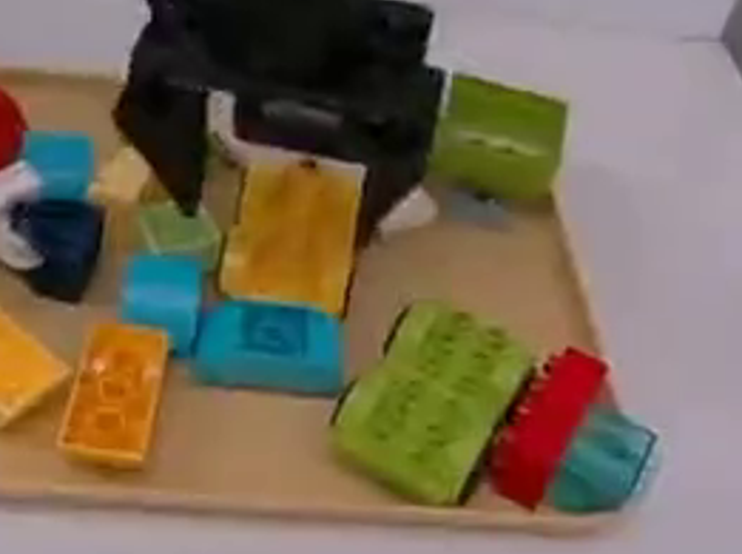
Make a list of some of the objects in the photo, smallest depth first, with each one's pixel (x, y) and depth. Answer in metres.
1. teal toy block: [612, 455]; 0.437 m
2. green toy block: [422, 421]; 0.444 m
3. red toy block: [550, 410]; 0.447 m
4. teal toy block: [260, 345]; 0.463 m
5. teal toy block: [163, 294]; 0.469 m
6. teal toy block: [63, 160]; 0.521 m

